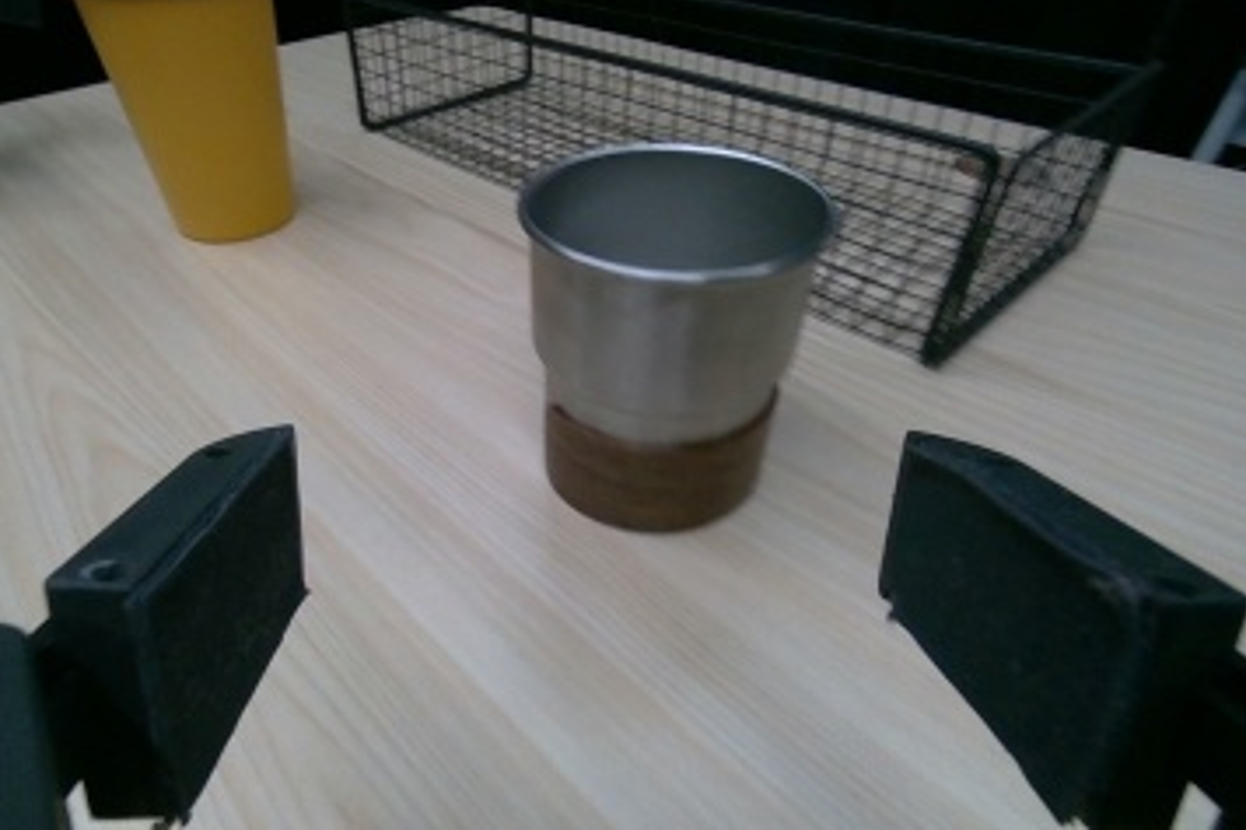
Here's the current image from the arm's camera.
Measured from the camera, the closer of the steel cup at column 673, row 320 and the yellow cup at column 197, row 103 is the steel cup.
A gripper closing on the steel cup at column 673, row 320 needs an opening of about 2.5 in.
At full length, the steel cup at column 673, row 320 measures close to 4.3 in.
